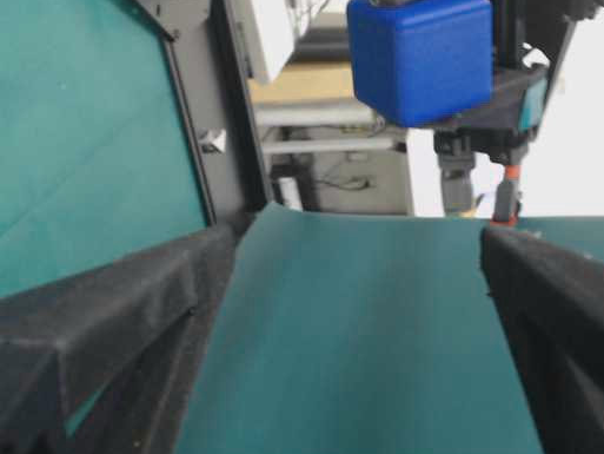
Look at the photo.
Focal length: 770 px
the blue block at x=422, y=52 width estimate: 50 millimetres
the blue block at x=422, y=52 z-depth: 257 millimetres
